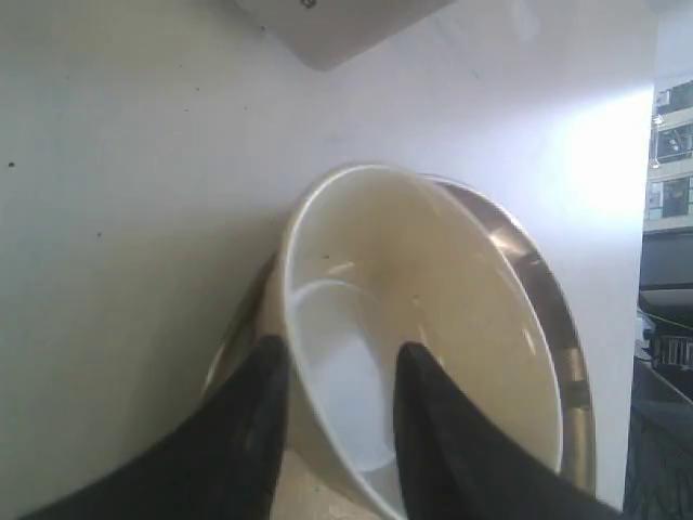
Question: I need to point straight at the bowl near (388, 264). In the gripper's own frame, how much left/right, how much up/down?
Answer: Right: 2.1cm; down: 2.0cm

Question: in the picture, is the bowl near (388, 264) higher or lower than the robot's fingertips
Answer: Higher

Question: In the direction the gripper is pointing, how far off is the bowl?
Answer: 11.2cm

